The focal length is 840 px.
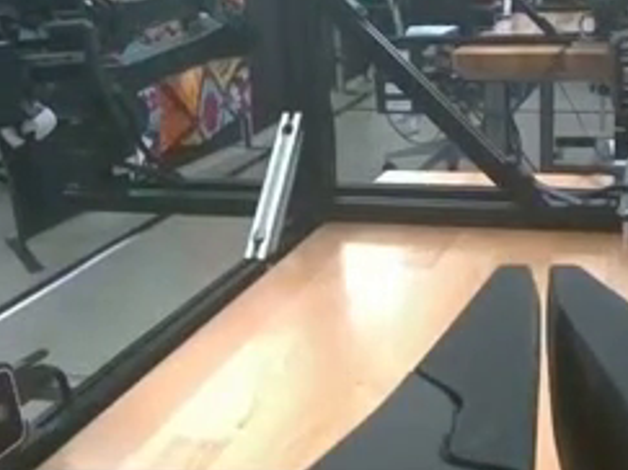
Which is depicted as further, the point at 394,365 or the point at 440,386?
the point at 394,365

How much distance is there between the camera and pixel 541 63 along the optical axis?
6.339 ft

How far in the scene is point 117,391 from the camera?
0.566 m

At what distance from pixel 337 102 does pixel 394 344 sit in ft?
1.186

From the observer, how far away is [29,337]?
2.877 meters

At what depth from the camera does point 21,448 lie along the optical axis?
1.627 feet

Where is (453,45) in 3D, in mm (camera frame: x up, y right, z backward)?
(477, 351, -2068)

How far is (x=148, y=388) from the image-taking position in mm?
567

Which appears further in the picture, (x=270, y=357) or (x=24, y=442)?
(x=270, y=357)

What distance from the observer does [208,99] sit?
13.316ft

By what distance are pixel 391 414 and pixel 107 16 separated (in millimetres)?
886

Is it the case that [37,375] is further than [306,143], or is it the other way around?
[306,143]

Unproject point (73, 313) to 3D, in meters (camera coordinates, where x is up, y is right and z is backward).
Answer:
(-0.255, -0.777, -3.016)

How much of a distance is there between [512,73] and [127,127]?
1254 mm

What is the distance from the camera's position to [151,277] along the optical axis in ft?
10.809

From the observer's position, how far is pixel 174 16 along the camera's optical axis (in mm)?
1009

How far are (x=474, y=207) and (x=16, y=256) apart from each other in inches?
121.61

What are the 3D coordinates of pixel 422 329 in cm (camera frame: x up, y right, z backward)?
(-6.7, 7.9, -60.2)

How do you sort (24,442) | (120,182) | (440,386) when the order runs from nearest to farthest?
(440,386), (24,442), (120,182)

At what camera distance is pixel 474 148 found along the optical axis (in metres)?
0.781

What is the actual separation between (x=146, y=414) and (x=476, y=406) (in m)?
0.490

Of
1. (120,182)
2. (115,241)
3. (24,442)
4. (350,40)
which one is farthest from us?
(115,241)

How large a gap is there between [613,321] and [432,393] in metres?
0.025
